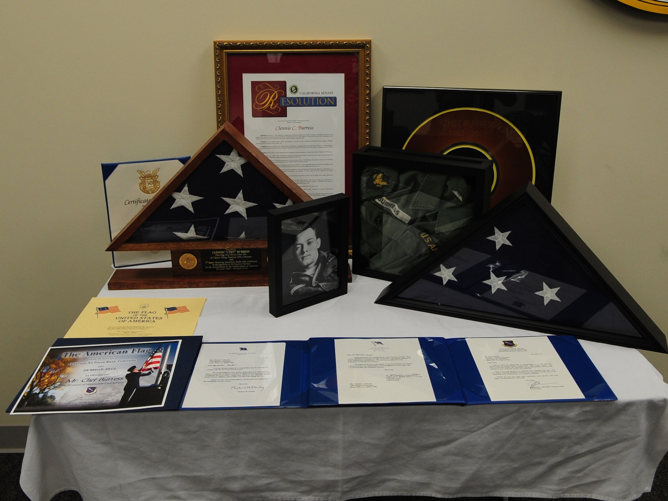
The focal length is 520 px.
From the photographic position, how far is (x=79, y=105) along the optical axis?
1324 millimetres

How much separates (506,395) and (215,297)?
67 cm

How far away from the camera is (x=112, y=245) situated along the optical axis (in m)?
1.20

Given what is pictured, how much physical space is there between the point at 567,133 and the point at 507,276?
52 centimetres

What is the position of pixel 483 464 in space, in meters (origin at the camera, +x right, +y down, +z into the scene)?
(0.27, 0.38, 0.92)

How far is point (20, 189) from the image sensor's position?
1.40m

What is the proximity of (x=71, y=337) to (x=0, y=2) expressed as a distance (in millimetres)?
835

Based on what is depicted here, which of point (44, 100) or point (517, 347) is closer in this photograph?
point (517, 347)

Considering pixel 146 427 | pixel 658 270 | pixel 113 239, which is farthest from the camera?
pixel 658 270

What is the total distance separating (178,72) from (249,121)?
212 millimetres

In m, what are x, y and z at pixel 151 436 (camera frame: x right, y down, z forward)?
(-0.31, 0.31, 0.87)

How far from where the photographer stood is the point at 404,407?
874mm

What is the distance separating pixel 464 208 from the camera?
3.85ft

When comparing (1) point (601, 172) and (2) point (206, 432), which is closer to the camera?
(2) point (206, 432)

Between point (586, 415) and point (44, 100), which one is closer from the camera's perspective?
point (586, 415)

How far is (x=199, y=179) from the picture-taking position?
47.1 inches

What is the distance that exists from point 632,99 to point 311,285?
0.96 metres

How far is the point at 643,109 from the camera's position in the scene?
134 centimetres

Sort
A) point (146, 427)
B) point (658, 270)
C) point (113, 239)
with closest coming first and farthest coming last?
point (146, 427) < point (113, 239) < point (658, 270)

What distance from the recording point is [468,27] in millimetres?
1284

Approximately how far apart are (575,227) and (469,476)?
834 mm

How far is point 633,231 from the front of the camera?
146cm

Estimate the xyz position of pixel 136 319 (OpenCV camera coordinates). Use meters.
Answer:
(-0.42, 0.15, 1.10)
